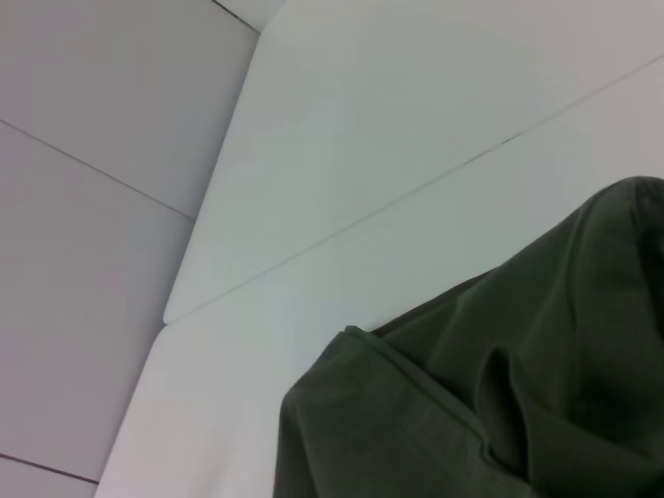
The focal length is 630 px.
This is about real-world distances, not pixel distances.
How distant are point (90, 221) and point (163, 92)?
252mm

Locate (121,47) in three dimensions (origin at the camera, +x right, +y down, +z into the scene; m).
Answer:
(-0.331, -0.312, 0.971)

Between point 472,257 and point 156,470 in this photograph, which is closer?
point 472,257

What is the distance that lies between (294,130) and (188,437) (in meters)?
0.38

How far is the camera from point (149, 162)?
0.95 meters

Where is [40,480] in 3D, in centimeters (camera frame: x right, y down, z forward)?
(-34.9, 27.0, 74.5)

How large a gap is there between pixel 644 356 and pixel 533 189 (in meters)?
0.14

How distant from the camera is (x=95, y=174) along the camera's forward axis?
0.89m

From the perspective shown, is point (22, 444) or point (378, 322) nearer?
point (378, 322)

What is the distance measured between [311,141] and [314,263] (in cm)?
19.5

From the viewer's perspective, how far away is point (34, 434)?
75.5cm

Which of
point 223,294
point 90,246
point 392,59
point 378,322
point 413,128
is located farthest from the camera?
point 90,246

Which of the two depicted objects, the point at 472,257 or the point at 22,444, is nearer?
the point at 472,257

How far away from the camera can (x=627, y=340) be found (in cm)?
25.7

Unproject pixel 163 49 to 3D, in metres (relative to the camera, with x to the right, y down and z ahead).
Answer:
(-0.280, -0.324, 1.016)

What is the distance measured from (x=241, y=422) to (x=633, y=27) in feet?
1.36

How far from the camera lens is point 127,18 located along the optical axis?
989 mm

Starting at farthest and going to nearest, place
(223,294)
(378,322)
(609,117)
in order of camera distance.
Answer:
(223,294)
(378,322)
(609,117)

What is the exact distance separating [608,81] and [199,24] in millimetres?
862

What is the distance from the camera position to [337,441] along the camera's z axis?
1.331ft

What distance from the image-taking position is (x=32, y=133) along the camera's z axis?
85.4 centimetres

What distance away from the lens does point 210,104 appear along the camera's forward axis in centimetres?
104.5

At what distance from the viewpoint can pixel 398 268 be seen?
0.45 m
